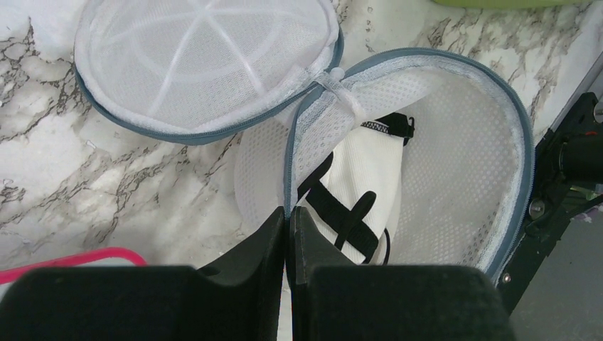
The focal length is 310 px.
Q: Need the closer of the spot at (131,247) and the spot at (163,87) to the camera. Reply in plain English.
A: Weighing the spot at (131,247) against the spot at (163,87) for camera distance, the nearer is the spot at (163,87).
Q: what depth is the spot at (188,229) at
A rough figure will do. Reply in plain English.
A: The distance from the camera to the spot at (188,229) is 240 mm.
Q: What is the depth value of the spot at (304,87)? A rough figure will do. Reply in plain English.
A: Measured from the camera, the spot at (304,87) is 160 mm away.
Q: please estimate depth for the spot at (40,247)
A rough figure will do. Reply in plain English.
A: The estimated depth of the spot at (40,247) from the camera is 205 mm.
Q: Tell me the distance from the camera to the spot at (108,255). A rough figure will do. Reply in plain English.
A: The picture puts the spot at (108,255) at a depth of 187 mm.
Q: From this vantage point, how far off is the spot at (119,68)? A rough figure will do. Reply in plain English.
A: Measured from the camera, the spot at (119,68) is 178 mm away.
